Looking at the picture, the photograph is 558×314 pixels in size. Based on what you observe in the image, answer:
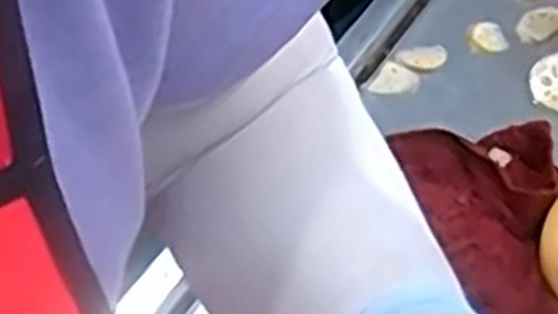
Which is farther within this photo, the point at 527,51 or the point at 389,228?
the point at 527,51

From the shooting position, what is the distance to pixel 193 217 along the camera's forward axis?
1.267 feet

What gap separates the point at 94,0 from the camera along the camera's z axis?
0.805ft

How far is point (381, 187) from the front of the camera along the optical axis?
0.371 m

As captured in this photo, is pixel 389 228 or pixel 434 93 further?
pixel 434 93

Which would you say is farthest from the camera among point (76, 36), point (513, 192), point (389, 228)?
point (513, 192)

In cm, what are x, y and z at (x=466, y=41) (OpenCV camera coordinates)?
(13.1, -8.0, 70.6)

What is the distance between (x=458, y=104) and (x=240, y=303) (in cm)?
33.8

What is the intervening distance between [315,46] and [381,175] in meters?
0.057

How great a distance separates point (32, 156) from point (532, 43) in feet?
1.739

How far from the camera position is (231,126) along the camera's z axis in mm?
383

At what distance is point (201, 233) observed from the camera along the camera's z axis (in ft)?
1.255

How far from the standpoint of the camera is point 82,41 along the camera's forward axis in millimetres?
247

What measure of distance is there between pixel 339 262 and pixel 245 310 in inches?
1.62

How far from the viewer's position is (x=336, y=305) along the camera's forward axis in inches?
13.55

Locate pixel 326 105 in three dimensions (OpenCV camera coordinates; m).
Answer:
(0.018, -0.019, 0.383)

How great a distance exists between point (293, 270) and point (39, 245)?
0.422 feet

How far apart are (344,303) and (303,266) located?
21 millimetres

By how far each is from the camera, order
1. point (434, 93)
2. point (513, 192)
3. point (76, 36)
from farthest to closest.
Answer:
point (434, 93) → point (513, 192) → point (76, 36)

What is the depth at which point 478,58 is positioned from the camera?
697mm

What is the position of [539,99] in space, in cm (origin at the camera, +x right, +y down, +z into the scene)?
(17.2, -3.7, 66.5)

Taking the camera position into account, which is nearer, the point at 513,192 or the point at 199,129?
the point at 199,129

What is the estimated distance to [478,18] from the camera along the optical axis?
0.731 metres
